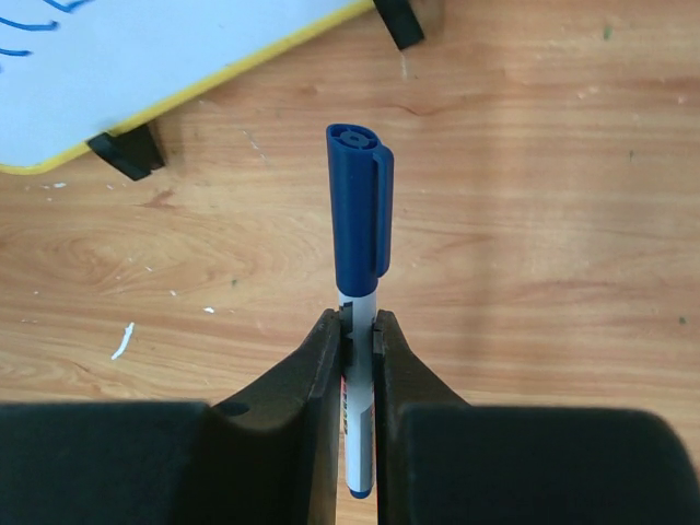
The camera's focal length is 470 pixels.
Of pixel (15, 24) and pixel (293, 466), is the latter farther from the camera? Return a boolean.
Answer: False
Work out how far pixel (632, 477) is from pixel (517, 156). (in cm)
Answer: Best guess: 20.7 cm.
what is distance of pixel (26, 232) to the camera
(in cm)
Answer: The camera is 32.1 cm from pixel (26, 232).
